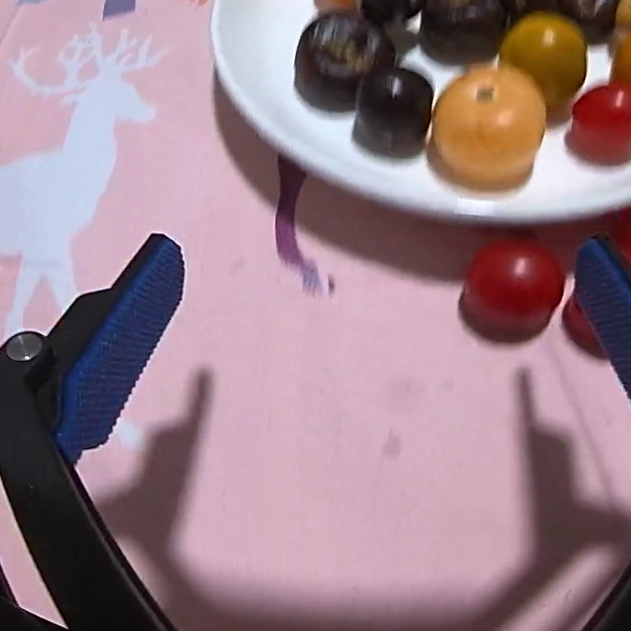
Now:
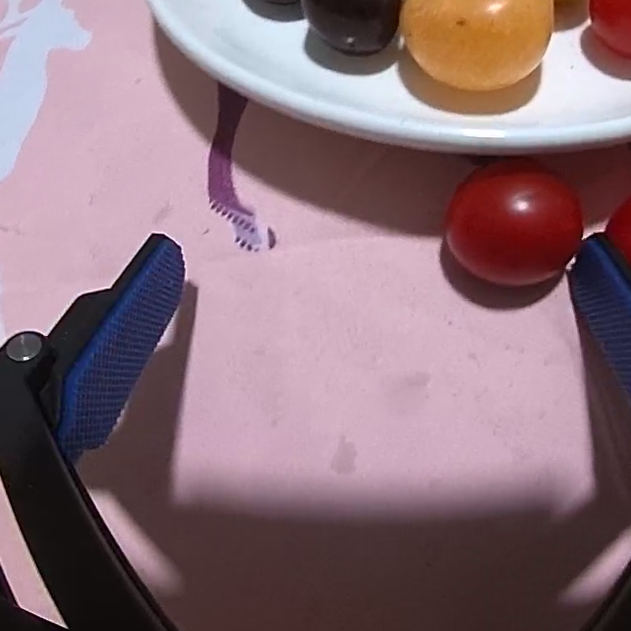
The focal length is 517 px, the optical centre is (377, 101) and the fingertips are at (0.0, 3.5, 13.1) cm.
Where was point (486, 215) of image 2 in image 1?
[494, 275]
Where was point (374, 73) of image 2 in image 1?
[408, 160]
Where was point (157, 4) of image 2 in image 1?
[238, 95]
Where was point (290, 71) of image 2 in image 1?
[341, 155]
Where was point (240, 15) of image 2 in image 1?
[296, 106]
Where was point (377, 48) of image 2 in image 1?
[412, 143]
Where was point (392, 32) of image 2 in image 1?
[424, 132]
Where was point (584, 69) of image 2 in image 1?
[567, 159]
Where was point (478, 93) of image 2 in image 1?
[488, 180]
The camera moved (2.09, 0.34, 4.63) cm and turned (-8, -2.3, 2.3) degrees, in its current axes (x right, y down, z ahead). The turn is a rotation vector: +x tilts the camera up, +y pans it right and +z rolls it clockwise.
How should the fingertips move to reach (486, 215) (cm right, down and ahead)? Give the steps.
Match in image 1: (494, 275)
Lens distortion: too large to triangulate
Estimated depth ≈ 10.6 cm
Right of the camera = (x - centre x) × depth / focal length = (486 - 377) × 10.6 / 517 = 2.2 cm
Down from the camera = (y - centre y) × depth / focal length = (215 - 101) × 10.6 / 517 = 2.3 cm
From the fingertips = (right, down, depth) - fingertips = (2.2, 2.3, 10.6) - (0.0, 3.5, 13.1) = (2.2, -1.2, -2.5) cm
Between the fingers? maybe
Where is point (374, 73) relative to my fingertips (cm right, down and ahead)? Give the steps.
Match in image 1: (408, 160)
Lens distortion: small
Without the rotation = (408, 160) rotated by (8, 2.3, -2.3) degrees = (430, 86)
Disparity in x = 430 - 374 = 56 px
Pixels from centre = 430 - 377 = 53 px
Depth = (focal length × move right - pixels from centre × move ahead) / disparity = (517 × 2.09 - 53 × 4.63) / 56 = (1080.53 - 245.39) / 56 = 835.14 / 56 = 14.9 cm
Right of the camera = (x - centre x) × depth / focal length = (374 - 377) × 14.9 / 517 = -0.1 cm
Down from the camera = (y - centre y) × depth / focal length = (73 - 101) × 14.9 / 517 = -0.8 cm
From the fingertips = (right, down, depth) - fingertips = (-0.1, -0.8, 14.9) - (0.0, 3.5, 13.1) = (-0.1, -4.3, 1.8) cm
Between the fingers? no
